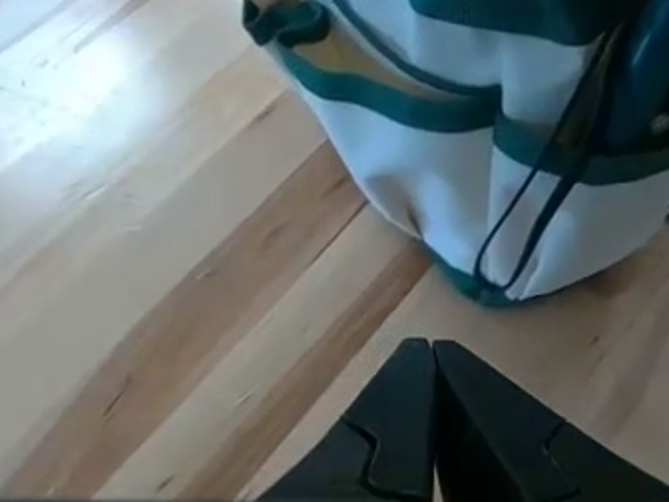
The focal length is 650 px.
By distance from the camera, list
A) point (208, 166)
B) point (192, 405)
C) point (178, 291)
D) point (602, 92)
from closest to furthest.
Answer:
1. point (602, 92)
2. point (192, 405)
3. point (178, 291)
4. point (208, 166)

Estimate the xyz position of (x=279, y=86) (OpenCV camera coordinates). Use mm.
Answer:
(-30, -93, 367)

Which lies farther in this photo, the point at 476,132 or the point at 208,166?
the point at 208,166

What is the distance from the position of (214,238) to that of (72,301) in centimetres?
7.1

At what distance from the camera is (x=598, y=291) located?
27.0 centimetres

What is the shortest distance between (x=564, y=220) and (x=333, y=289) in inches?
4.41

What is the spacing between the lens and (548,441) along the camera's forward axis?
68 millimetres

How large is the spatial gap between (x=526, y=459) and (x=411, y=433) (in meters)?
0.013

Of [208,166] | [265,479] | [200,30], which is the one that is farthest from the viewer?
[200,30]

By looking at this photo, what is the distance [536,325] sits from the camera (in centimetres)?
26.5

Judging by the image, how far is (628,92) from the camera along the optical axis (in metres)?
0.169

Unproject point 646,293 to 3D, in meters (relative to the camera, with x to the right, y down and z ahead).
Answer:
(0.133, 0.018, 0.267)

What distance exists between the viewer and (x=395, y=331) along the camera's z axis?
0.895 ft

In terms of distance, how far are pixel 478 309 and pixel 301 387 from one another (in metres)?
0.081

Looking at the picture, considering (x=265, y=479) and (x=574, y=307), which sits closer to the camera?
(x=265, y=479)

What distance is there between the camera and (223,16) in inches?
16.11

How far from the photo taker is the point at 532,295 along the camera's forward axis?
10.07 inches

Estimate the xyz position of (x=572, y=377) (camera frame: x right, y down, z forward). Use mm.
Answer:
(95, 50, 251)

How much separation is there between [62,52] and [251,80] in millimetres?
130

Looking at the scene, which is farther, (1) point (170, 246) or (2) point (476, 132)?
(1) point (170, 246)

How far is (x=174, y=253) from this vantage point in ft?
1.018

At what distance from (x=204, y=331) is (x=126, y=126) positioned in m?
0.144

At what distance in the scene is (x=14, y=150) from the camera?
0.364 m
